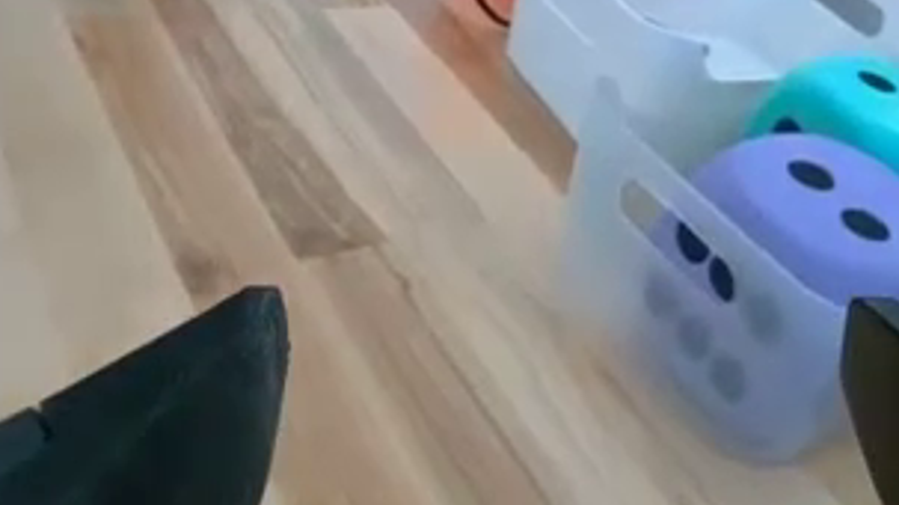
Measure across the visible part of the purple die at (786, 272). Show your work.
Physical size ≈ 10.9 cm
Edges: (683, 394), (880, 164)
Apparent size = √((880 - 683)² + (394 - 164)²) = 303 px
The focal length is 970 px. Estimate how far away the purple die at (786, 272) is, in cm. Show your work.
Depth = focal length · physical size / apparent size = 970 · 10.9 / 303 = 34.9 cm
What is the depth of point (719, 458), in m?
0.337
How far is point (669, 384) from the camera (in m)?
0.356
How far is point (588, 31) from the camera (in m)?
0.456
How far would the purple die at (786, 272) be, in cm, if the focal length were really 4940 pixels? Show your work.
Depth = focal length · physical size / apparent size = 4940 · 10.9 / 303 = 177.7 cm
